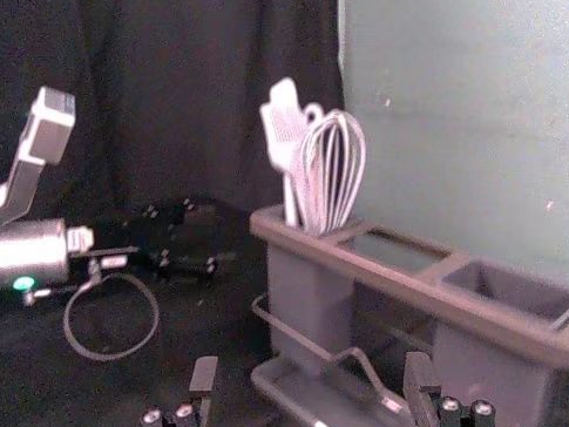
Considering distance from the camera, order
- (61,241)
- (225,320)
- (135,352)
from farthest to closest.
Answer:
(225,320)
(135,352)
(61,241)

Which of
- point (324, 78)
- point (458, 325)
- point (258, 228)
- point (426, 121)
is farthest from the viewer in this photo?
point (324, 78)

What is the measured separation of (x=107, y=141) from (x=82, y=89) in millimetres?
97

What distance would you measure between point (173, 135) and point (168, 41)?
0.553 feet

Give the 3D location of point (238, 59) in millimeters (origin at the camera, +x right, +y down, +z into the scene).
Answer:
(-88, -298, 881)

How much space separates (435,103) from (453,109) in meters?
0.036

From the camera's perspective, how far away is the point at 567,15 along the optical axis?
64.5cm

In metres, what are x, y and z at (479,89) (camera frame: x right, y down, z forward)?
(0.325, -0.207, 0.765)

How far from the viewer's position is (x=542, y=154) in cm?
72.0

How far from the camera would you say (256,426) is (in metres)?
0.374

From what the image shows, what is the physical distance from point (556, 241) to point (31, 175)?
74.5 centimetres

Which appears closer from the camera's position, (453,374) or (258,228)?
(453,374)

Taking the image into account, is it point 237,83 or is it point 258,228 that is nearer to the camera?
point 258,228

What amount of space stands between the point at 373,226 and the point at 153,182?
625mm

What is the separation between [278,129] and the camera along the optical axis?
33.2 centimetres

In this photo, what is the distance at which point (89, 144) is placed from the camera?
2.576 feet

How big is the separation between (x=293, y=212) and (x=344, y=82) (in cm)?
68.1

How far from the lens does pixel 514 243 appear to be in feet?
2.602

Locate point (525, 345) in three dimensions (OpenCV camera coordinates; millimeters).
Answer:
(112, 61, 216)

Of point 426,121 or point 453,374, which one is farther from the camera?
point 426,121

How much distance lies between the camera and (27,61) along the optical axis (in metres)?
0.695

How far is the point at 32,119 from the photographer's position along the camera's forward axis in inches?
12.65

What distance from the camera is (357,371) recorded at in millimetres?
410
